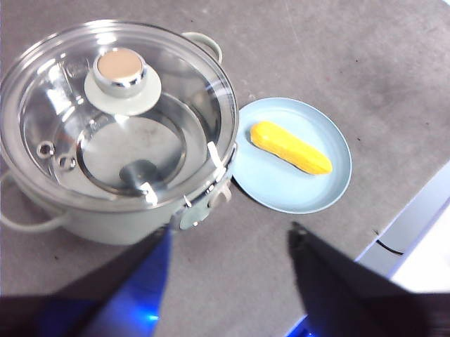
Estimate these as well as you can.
Of the lid at (x=119, y=115) or the yellow corn at (x=268, y=136), which would a right-moving sweep hit last?

The yellow corn.

If the yellow corn at (x=268, y=136) and the lid at (x=119, y=115) swapped places, which one would move leftward in the picture, the lid at (x=119, y=115) or the yellow corn at (x=268, y=136)?

The yellow corn.

Suppose someone insists the yellow corn at (x=268, y=136) is not farther from the camera than the lid at (x=119, y=115). Are they right or wrong?

Wrong.

If a photographer sorted just the lid at (x=119, y=115) and the yellow corn at (x=268, y=136) into near and far layers, would the lid at (x=119, y=115) go in the background or the foreground?

The foreground.

